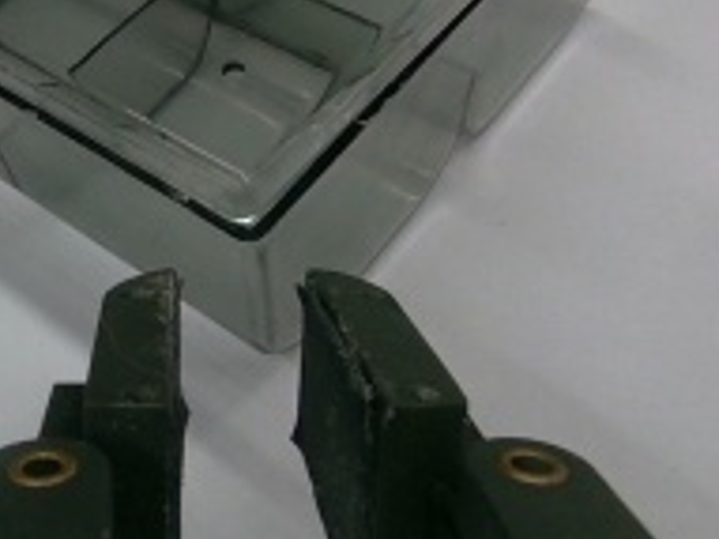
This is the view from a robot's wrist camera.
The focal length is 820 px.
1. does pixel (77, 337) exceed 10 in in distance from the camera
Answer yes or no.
no
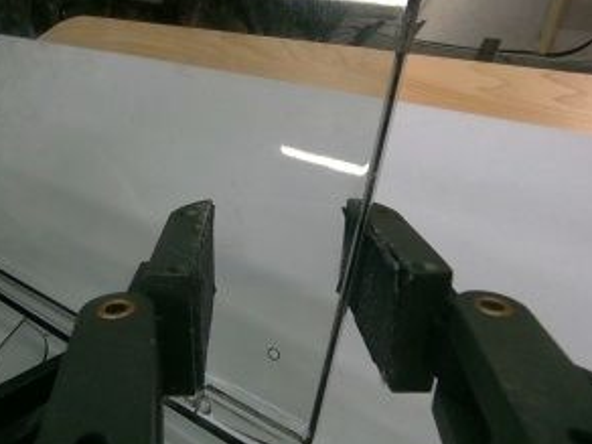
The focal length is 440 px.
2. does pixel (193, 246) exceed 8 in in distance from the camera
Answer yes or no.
no
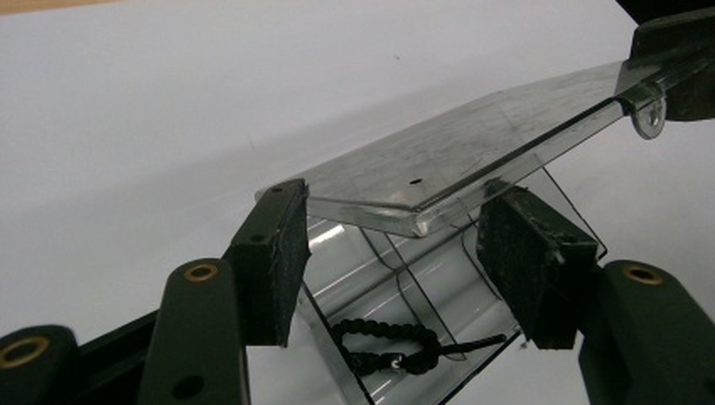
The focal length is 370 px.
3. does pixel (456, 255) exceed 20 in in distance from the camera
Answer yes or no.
no
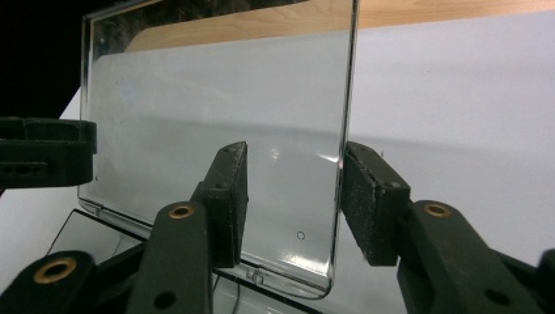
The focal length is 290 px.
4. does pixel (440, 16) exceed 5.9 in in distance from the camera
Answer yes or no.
yes
